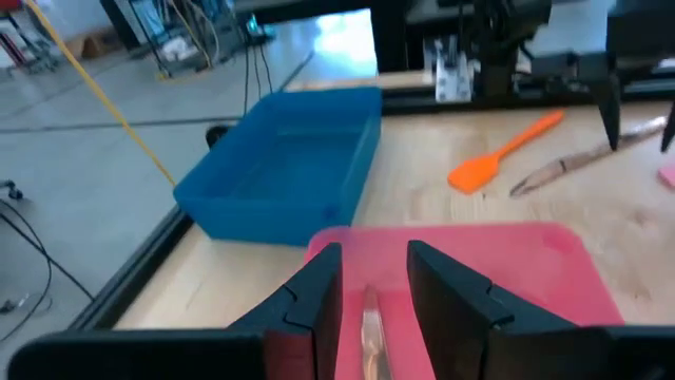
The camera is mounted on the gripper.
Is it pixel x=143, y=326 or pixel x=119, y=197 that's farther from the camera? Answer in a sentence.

That would be pixel x=119, y=197.

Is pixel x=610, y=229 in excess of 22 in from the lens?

no

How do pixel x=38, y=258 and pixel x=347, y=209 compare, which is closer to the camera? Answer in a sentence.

Pixel x=347, y=209 is the nearer one.

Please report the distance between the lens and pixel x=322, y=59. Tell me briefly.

Estimated at 138.0 in.

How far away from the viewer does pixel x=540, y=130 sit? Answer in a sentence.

It's about 17.1 in away.

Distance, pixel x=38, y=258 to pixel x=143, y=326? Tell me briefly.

Somewhere around 85.7 in.

